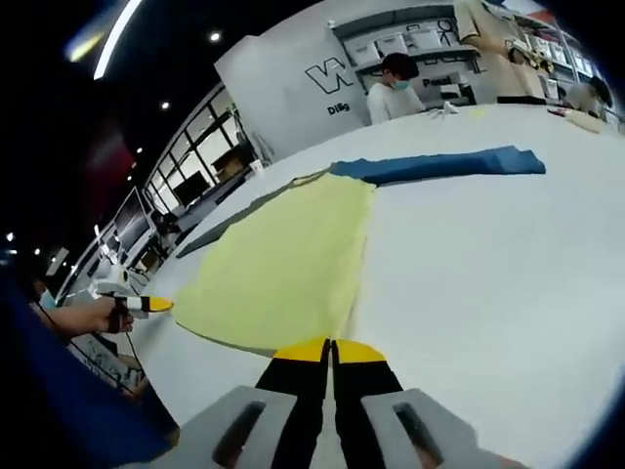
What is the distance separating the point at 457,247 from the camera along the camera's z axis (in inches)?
6.15

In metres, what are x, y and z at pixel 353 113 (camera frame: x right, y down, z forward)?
(0.369, -1.710, 2.284)

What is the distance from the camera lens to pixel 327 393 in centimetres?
11.1

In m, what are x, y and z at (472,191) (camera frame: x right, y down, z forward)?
(0.181, -0.065, 0.200)

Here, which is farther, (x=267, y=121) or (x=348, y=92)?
(x=267, y=121)

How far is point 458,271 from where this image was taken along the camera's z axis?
0.458 feet

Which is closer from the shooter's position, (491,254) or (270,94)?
(491,254)

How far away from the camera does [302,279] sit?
21.4 centimetres

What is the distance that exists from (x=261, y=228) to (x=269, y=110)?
277.0 centimetres

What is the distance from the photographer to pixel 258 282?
245mm

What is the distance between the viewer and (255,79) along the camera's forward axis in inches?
81.07

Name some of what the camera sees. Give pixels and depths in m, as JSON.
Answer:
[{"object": "lettered white wall", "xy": [293, 88], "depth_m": 2.157}]

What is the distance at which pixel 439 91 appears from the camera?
66.28 inches

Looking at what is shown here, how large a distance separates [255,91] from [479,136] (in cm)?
295.8

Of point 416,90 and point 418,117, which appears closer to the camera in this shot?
point 418,117

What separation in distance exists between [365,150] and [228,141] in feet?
13.169

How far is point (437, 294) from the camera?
134mm

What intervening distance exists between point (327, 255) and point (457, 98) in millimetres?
2260
